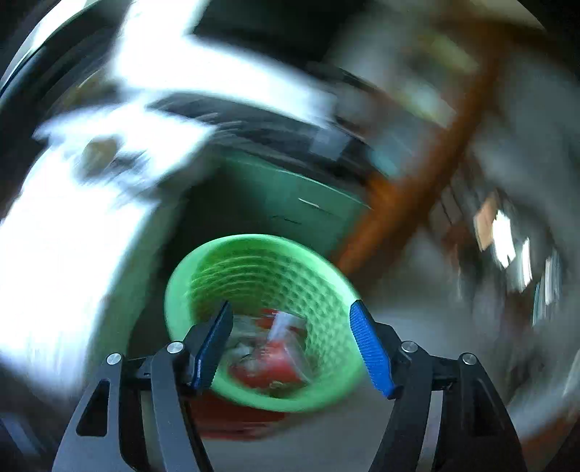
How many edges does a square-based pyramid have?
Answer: Eight edges
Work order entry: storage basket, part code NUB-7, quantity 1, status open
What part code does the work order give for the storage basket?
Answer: The part code for the storage basket is NUB-7.
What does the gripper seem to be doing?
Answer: Reaching toward a container of items
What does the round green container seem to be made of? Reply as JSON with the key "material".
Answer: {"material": "plastic"}
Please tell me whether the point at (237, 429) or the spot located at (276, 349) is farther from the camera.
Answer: The point at (237, 429).
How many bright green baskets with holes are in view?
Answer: Just one
